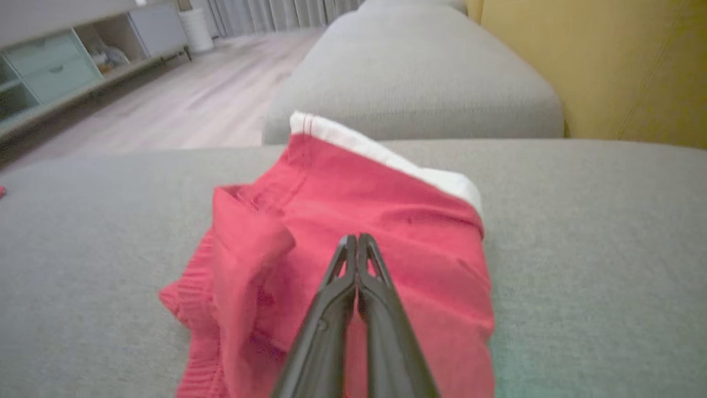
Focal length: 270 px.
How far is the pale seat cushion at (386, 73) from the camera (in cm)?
55.7
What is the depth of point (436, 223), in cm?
15.7
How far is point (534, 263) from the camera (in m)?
0.170
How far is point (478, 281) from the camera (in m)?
0.130
